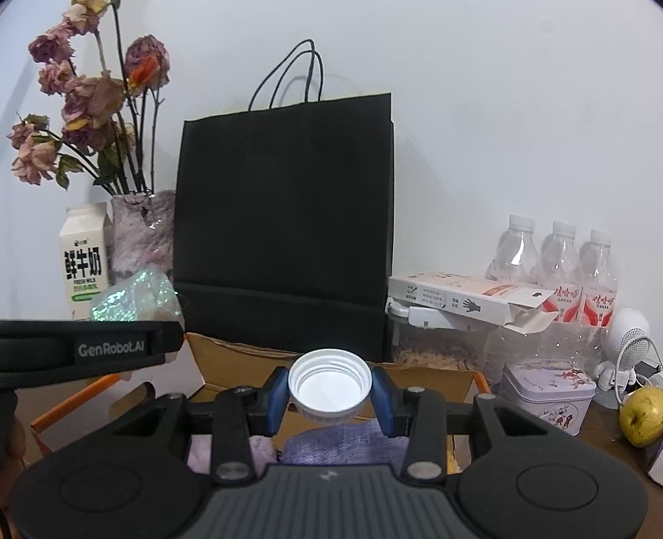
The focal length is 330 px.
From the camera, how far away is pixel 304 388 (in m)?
0.132

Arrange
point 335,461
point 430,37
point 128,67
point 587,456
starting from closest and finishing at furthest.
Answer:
point 587,456 → point 335,461 → point 128,67 → point 430,37

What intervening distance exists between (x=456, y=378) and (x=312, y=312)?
0.156 metres

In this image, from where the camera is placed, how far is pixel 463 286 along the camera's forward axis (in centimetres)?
28.6

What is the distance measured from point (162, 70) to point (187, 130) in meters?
0.085

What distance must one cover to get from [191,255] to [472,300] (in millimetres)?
299

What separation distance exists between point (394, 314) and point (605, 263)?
0.296m

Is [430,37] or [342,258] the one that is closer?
[342,258]

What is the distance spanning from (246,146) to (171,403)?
0.296 meters

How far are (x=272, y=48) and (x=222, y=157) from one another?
0.216m

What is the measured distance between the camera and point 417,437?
6.7cm

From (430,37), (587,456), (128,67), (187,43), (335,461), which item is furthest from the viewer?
(187,43)

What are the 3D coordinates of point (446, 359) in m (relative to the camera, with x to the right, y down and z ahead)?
(0.118, 0.091, 0.311)

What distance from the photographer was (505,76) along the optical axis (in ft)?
1.079

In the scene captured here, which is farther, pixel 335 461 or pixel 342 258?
pixel 342 258

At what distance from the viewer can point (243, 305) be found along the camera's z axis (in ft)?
1.116

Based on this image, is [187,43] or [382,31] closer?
[382,31]

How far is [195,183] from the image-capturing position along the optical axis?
1.114 feet

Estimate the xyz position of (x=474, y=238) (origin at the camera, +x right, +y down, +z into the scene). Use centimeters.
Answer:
(17.8, -4.1, 37.9)

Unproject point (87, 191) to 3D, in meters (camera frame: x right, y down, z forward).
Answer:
(-0.501, -0.175, 0.523)

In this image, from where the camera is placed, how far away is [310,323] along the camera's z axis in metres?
0.321

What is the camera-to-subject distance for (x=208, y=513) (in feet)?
0.130

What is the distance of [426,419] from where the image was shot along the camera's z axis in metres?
0.076
